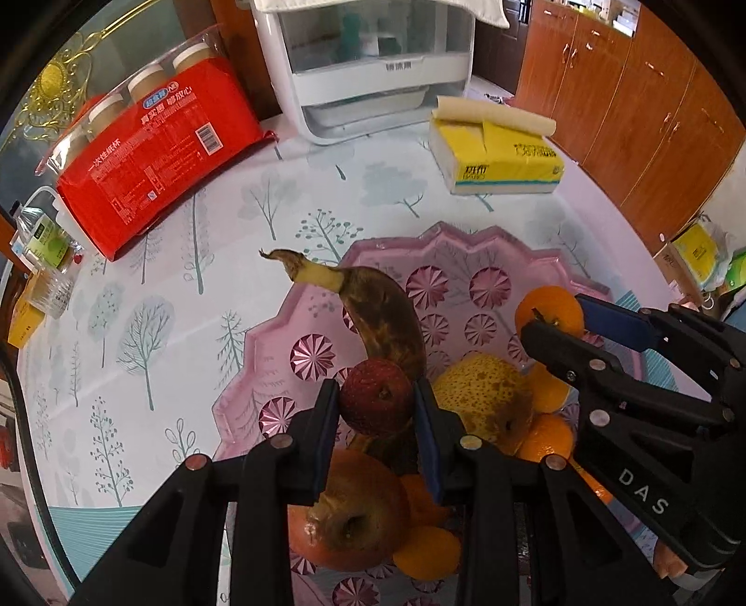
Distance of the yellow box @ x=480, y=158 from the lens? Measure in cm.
Roughly 22.7 cm from the viewpoint.
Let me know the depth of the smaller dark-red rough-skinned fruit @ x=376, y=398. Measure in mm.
105 mm, roughly.
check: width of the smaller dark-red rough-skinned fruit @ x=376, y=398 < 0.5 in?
no
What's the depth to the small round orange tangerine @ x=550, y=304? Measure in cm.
12.3 cm, roughly.
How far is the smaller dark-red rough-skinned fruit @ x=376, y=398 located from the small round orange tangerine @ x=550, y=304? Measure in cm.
About 9.6 cm apart.
